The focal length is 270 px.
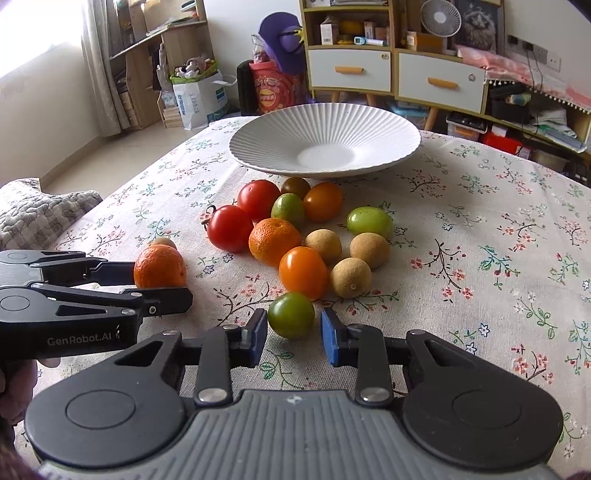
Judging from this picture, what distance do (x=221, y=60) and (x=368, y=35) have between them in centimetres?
95.4

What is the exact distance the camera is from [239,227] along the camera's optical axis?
0.20m

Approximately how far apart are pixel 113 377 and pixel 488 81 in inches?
46.98

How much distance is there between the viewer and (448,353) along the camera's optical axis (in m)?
0.07

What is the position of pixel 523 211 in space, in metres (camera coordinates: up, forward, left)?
(0.042, 0.211, -0.242)

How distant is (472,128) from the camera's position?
851 mm

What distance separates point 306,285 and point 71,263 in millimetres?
161

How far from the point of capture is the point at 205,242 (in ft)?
0.74

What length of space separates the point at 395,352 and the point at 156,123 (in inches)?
88.24

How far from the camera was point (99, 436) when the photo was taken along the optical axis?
3.4 centimetres

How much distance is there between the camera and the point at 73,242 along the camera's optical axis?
0.864ft

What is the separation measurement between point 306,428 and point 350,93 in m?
1.28

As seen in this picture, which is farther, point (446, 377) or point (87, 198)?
point (87, 198)

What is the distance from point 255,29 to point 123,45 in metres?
1.31

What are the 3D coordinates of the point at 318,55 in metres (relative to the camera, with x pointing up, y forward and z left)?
(0.810, 0.931, -0.107)

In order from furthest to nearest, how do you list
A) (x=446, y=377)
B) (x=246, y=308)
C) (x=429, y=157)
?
(x=429, y=157)
(x=246, y=308)
(x=446, y=377)

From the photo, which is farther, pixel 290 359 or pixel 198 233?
pixel 198 233

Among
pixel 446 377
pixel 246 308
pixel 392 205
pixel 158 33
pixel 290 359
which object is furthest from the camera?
pixel 158 33

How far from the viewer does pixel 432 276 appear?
0.17m

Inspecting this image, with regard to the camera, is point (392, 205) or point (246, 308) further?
point (392, 205)

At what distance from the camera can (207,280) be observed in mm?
197

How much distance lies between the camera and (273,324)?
150 mm

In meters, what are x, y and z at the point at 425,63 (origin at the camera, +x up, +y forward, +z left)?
(0.703, 0.766, -0.498)
